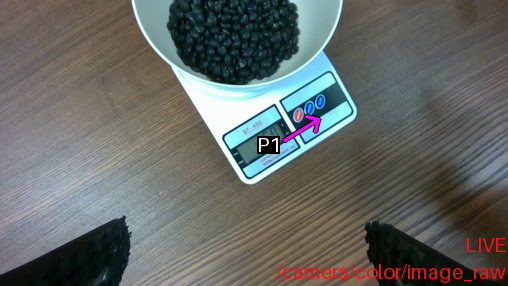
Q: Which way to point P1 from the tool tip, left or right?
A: Right.
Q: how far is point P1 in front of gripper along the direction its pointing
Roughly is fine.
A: Approximately 20 centimeters.
